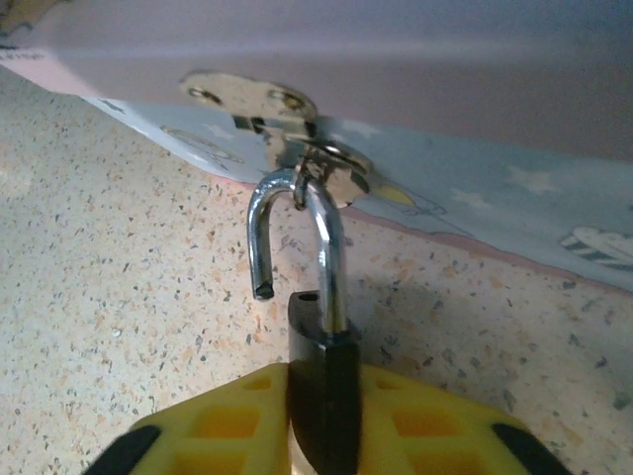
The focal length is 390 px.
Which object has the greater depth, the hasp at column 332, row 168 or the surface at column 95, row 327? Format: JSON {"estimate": "surface at column 95, row 327"}
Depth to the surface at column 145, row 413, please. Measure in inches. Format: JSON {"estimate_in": 5.2}
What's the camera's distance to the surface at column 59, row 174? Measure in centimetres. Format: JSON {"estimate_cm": 21.4}
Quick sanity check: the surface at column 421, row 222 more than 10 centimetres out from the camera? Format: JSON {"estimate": false}
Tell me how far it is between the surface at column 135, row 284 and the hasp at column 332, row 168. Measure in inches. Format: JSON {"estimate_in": 4.6}
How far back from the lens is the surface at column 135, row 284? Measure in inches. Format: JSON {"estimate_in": 6.1}
